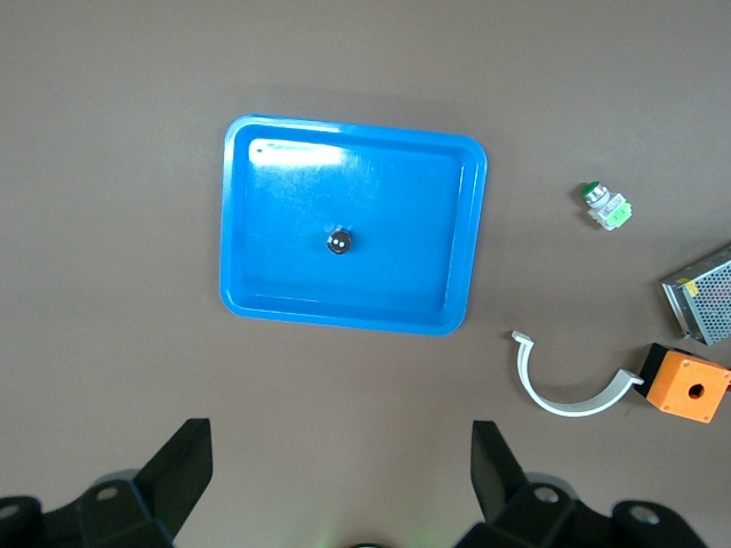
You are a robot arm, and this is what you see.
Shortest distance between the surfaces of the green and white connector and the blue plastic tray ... 13.1 centimeters
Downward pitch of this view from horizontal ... 79°
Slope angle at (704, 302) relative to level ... 3°
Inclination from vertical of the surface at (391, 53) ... 90°
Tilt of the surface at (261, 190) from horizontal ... 0°
